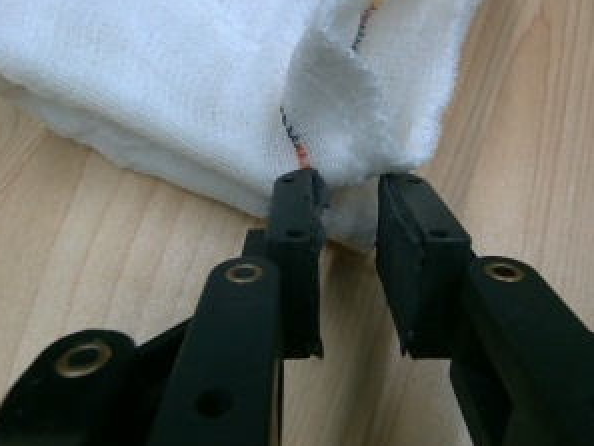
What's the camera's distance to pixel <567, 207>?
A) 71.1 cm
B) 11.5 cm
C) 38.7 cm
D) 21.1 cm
B
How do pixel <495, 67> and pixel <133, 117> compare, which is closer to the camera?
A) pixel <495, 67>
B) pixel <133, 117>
B
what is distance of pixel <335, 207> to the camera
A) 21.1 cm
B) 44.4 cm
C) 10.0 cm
C
